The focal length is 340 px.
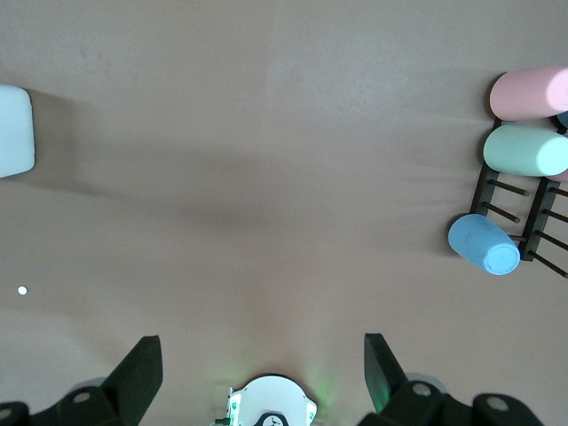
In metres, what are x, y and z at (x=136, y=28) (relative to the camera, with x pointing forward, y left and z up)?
(0.541, 0.239, 0.295)

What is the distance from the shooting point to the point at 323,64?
54.7 centimetres

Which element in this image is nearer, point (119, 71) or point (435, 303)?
point (119, 71)

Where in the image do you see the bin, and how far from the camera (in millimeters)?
(15, 129), 537 millimeters

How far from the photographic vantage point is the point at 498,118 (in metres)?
0.56

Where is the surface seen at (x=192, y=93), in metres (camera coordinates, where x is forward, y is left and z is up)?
(0.568, 0.156, 0.201)

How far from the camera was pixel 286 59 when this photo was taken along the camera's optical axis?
0.55 meters

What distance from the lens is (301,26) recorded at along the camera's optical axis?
0.53 meters

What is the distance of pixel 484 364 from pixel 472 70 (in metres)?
0.57

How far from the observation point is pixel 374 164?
592 mm

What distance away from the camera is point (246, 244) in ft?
2.12

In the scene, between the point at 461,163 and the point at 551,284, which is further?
the point at 551,284

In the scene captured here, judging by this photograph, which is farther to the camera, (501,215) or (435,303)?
(435,303)

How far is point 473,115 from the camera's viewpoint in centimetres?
56.2

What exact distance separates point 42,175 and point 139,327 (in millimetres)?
349

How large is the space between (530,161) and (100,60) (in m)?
0.67

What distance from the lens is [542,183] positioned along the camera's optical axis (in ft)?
1.92

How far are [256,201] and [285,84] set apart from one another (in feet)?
0.67
